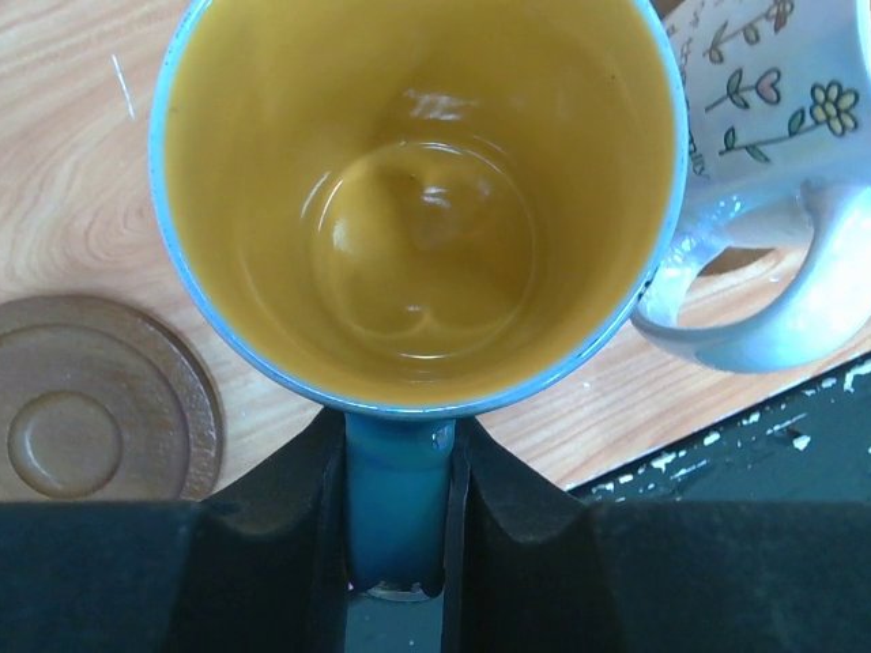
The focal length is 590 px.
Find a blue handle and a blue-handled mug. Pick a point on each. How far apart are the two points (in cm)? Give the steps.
Blue handle: at (395, 449), depth ≈ 10.2 cm
Blue-handled mug: at (419, 150), depth ≈ 13.6 cm
Difference across the image ≈ 6.3 cm
Depth difference = 13.6 - 10.2 = 3.4 cm
Distance = √(difference across the image² + depth difference²) = √(6.3² + 3.4²) = 7.2 cm
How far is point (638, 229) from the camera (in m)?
0.093
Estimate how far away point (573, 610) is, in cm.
4.0
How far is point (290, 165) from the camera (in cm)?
12.3
